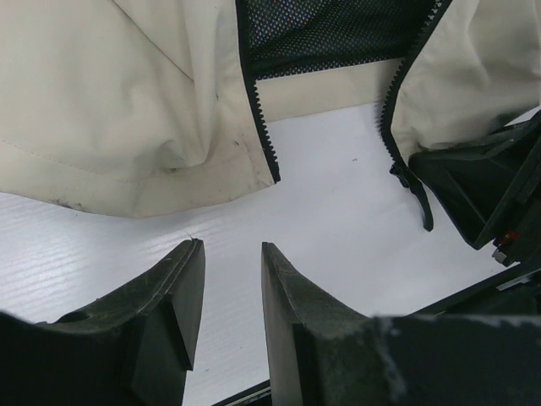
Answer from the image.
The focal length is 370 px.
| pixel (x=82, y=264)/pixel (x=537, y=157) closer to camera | pixel (x=537, y=157) |
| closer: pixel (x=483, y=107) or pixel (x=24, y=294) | pixel (x=24, y=294) |
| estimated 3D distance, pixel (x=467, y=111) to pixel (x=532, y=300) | 232 mm |
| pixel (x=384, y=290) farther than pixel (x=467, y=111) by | 55 mm |
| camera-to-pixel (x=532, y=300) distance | 371 mm |
